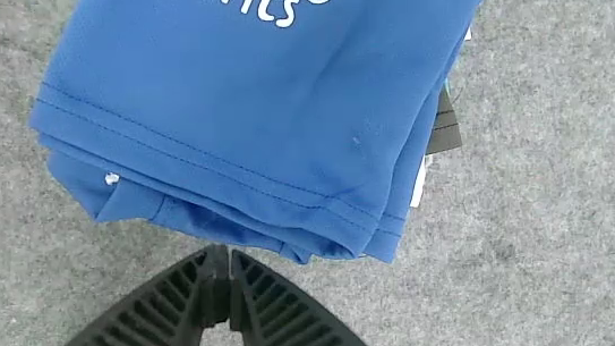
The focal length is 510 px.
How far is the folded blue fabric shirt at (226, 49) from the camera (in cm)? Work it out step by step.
Physical size ≈ 15.1 cm
Edge pixels: (71, 17), (439, 94)
Apparent size = sqrt((439 - 71)^2 + (94 - 17)^2) = 376 px
Distance = focal length * physical size / apparent size = 510 * 15.1 / 376 = 20.5 cm
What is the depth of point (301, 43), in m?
0.21
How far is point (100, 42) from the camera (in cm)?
19.3
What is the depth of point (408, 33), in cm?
20.6
